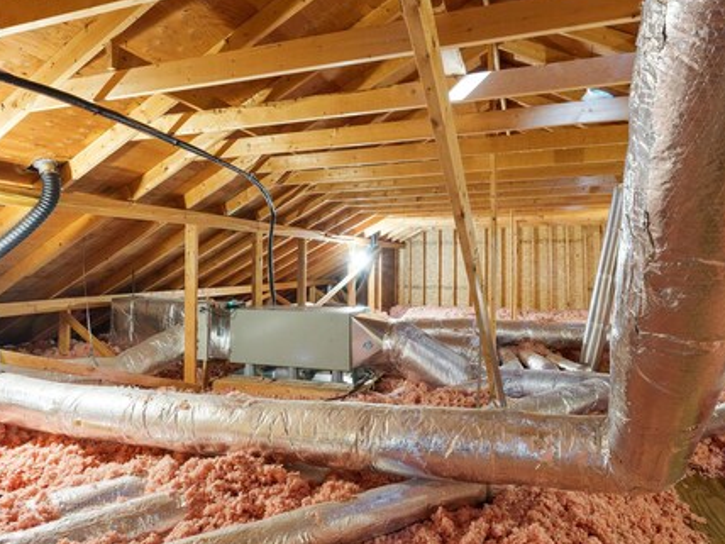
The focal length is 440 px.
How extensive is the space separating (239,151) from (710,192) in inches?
108

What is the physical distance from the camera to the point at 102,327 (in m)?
5.21

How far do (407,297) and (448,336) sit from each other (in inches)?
196

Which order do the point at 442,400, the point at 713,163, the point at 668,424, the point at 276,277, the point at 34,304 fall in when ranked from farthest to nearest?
the point at 276,277 > the point at 34,304 > the point at 442,400 > the point at 668,424 > the point at 713,163

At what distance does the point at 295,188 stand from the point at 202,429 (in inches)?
115

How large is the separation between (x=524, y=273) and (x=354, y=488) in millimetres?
6917

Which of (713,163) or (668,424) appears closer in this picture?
(713,163)

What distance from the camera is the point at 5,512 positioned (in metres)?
1.60

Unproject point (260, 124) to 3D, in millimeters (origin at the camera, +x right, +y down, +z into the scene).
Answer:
(-521, -775, 2337)

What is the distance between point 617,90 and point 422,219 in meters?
4.22

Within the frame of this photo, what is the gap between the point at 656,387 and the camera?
924mm

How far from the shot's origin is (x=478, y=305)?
162cm

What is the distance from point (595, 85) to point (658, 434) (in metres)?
1.34

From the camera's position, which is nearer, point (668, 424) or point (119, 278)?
point (668, 424)

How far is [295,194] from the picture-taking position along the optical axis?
4440 millimetres

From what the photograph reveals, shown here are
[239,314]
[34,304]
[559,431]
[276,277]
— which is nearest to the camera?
[559,431]

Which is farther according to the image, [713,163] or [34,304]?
[34,304]

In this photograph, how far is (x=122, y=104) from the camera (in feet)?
7.84

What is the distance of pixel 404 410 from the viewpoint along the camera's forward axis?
5.60 feet

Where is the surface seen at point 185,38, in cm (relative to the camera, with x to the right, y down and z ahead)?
(-80, -108, 207)

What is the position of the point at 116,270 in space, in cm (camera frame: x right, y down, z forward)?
(-228, -3, 437)

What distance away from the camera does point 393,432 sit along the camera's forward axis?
163 centimetres

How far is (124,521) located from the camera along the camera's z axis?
4.86 feet
